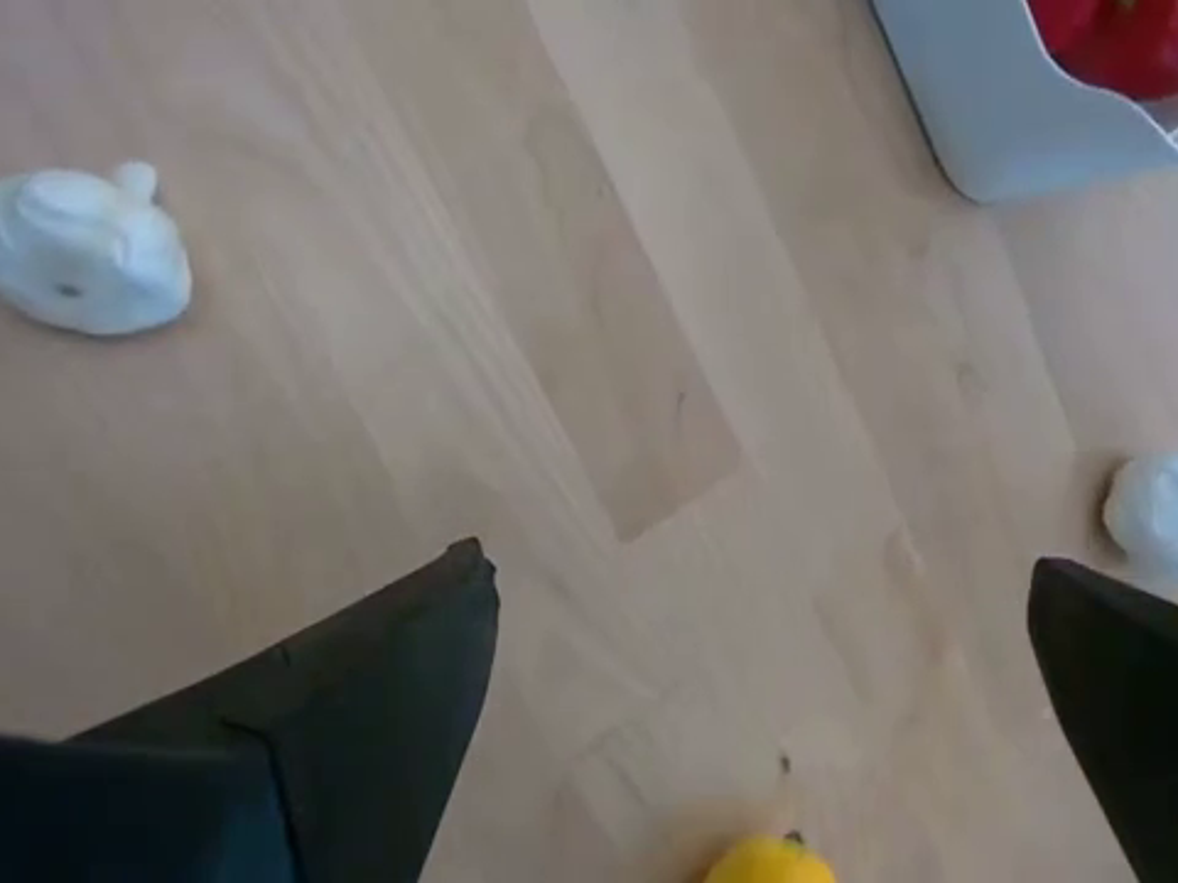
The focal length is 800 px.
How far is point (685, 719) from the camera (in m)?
0.242
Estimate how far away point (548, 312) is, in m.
0.223
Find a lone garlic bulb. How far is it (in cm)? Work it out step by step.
Position in the image: (82, 253)
Endpoints: (75, 169), (89, 335)
Size in the image = √((89 - 75)² + (335 - 169)²) = 167 px
Physical size ≈ 3.4 cm
Distance from the camera = focal length · physical size / size in the image = 800 · 3.4 / 167 = 16.3 cm
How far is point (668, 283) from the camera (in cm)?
24.0
